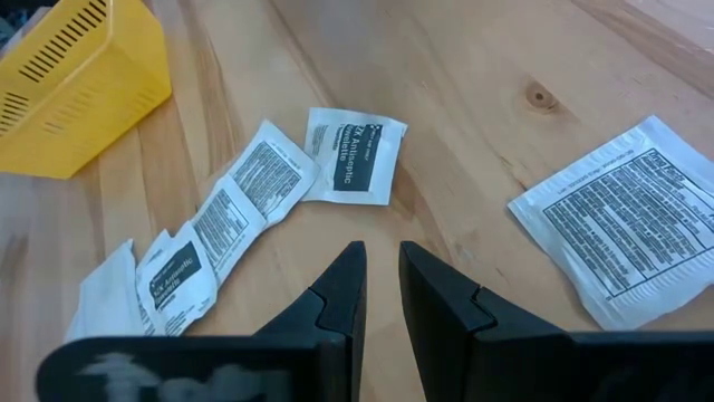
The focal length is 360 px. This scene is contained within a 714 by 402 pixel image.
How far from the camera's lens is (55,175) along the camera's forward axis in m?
0.285

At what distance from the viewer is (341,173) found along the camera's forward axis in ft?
0.565

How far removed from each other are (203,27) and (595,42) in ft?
0.870

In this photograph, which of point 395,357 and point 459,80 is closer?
point 395,357

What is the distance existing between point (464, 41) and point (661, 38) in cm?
7.3

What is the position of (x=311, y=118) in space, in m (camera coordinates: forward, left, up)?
(0.195, 0.023, 0.043)

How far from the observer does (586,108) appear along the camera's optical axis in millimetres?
136

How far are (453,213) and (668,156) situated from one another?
7.2 centimetres

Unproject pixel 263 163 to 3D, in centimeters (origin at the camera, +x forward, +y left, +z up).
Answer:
(19.9, 5.0, 2.0)

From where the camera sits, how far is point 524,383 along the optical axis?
46 mm

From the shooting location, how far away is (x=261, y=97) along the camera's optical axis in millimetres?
222

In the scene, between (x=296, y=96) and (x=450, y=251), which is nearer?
(x=450, y=251)

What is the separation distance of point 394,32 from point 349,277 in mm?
154

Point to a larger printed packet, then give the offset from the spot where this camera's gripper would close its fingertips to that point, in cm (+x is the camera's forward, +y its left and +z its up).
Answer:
[625, 241], offset (0.7, -7.6, 0.5)

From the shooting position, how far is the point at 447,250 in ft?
0.465

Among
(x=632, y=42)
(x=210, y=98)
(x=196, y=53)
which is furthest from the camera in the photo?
(x=196, y=53)

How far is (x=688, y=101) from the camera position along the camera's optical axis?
0.122 m

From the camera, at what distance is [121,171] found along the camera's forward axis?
26.7 cm
